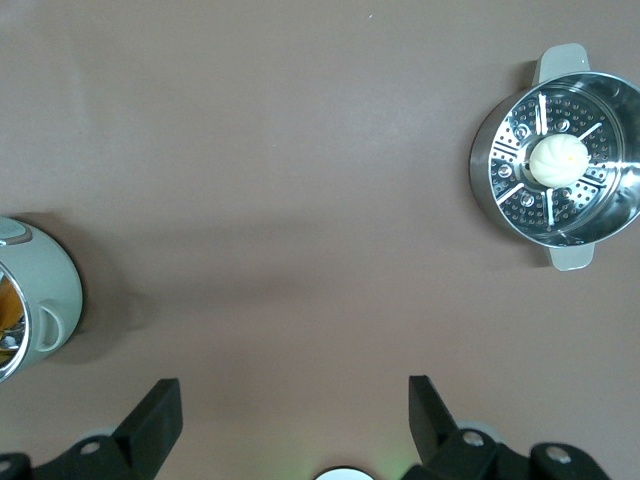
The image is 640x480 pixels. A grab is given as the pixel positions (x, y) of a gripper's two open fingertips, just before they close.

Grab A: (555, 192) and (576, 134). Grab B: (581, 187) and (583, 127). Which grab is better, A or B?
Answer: A

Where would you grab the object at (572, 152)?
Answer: [[551, 190], [557, 130]]

